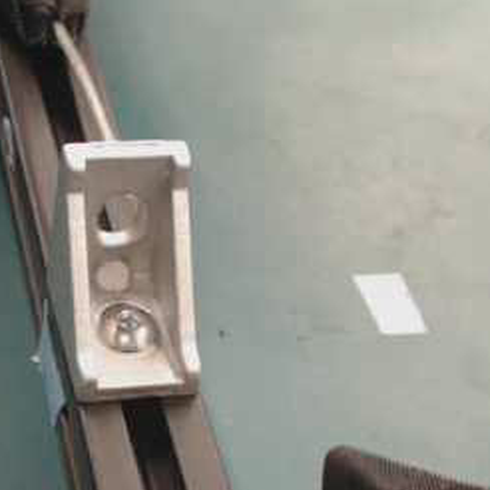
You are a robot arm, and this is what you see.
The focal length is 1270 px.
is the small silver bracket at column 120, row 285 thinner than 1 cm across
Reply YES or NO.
NO.
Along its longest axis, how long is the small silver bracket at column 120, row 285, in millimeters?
37 mm.
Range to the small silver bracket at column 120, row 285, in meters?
0.200 m.
